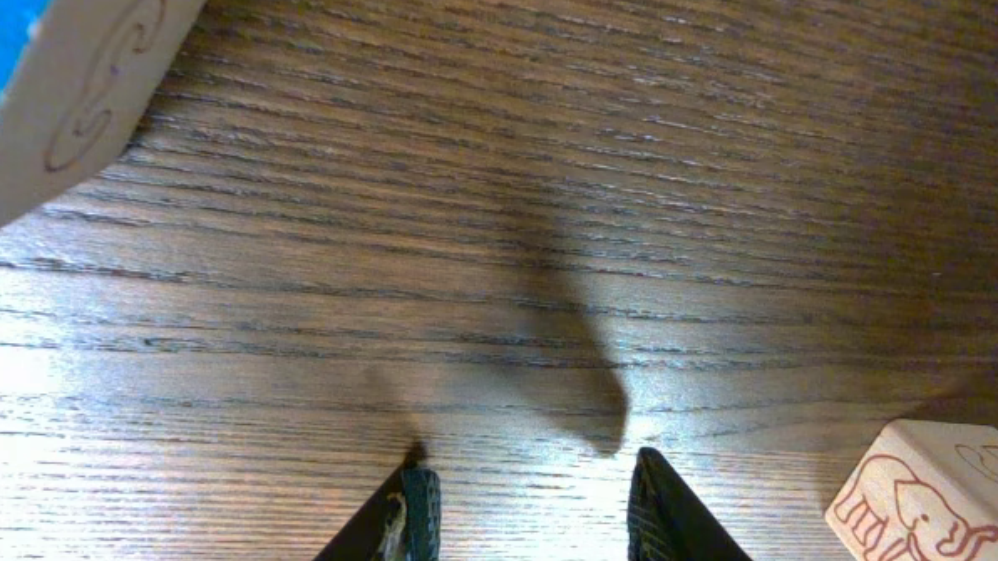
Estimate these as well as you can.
Estimate the gripper-frame move that brings the fingertips to the elephant drawing at (931, 514).
A. right by 79 mm, down by 8 mm, forward by 2 mm
B. left by 79 mm, down by 8 mm, forward by 2 mm
A. right by 79 mm, down by 8 mm, forward by 2 mm
